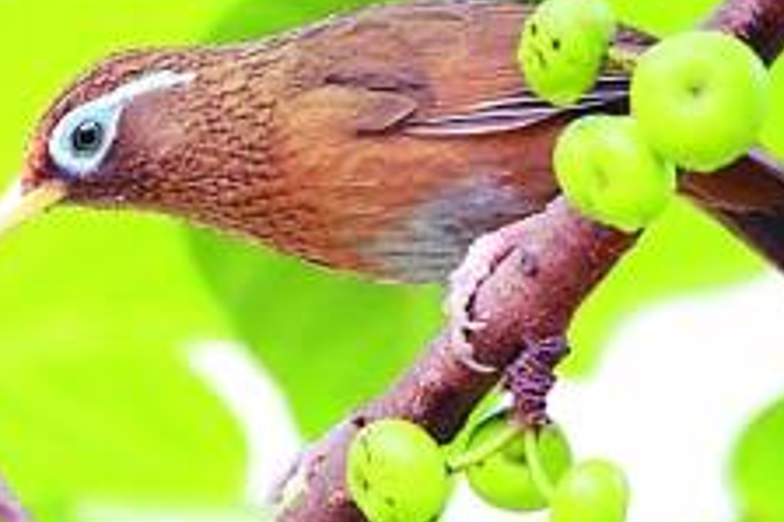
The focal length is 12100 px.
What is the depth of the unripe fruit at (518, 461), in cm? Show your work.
Edge pixels: (467, 468), (570, 467)
Real size ~ 2.2 cm
Size in the image = sqrt((570 - 467)**2 + (468 - 467)**2) = 103 px
Depth = focal length * real size / size in the image = 12100 * 2.2 / 103 = 258.4 cm
